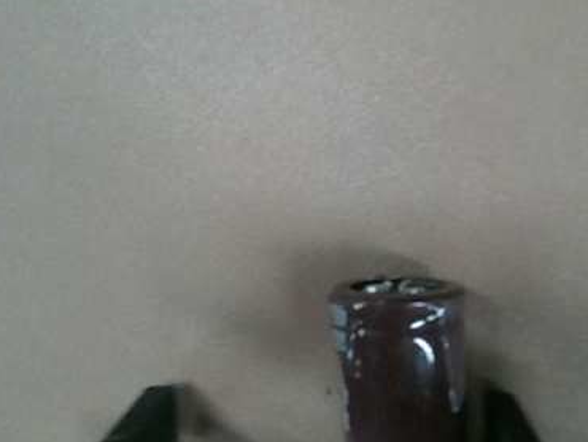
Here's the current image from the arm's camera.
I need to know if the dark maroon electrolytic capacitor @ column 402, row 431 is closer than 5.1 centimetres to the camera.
No.
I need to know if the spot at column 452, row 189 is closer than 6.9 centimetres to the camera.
No.
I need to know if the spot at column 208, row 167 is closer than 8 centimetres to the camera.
No.
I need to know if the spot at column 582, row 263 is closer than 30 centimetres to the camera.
Yes.
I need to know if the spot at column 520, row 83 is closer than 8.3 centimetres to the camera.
No.
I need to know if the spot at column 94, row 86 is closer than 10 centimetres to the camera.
No.
